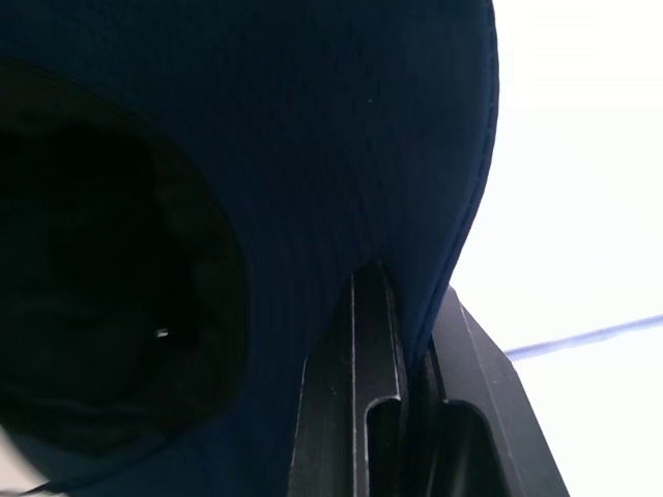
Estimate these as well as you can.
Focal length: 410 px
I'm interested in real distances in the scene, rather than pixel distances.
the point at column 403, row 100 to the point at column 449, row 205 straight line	2.8 cm
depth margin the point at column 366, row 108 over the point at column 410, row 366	2.8 cm
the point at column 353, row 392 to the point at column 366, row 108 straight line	6.6 cm
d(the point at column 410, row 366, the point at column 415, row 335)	0.5 cm
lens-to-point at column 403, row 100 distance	8.5 cm
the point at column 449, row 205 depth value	7.0 cm
